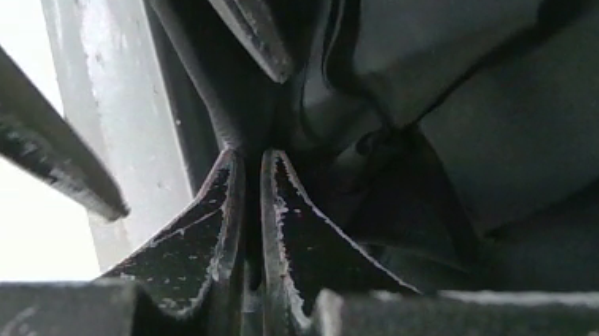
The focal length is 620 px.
### Would the gripper have to move left or right to meet the dark cloth at (x=558, y=11)?
right

